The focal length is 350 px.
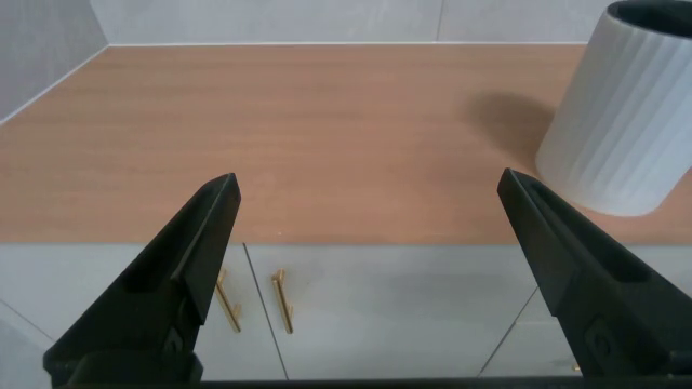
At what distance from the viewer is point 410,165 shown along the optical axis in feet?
1.513

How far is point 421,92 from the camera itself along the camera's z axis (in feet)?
2.021

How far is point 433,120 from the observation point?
1.787 feet

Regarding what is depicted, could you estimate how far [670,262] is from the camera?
1.417ft

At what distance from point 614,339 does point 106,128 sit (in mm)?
645

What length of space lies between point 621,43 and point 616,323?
34.7 cm

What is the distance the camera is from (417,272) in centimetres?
41.6

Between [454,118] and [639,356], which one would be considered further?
[454,118]

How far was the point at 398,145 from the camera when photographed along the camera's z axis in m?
0.496

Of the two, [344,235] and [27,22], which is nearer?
[344,235]

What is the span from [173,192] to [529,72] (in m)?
0.666

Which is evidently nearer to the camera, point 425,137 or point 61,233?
point 61,233

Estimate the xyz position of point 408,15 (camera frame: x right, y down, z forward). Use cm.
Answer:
(13.8, -39.2, 75.8)

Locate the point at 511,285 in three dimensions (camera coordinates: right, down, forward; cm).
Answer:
(22.1, 11.8, 45.8)

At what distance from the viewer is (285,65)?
2.304ft

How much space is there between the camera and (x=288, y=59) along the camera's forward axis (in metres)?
0.725

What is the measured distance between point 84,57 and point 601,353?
944 mm

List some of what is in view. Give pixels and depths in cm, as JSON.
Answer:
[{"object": "tabletop", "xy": [324, 129], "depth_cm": 52.8}, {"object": "ribbed holder", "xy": [616, 119], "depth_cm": 33.5}]
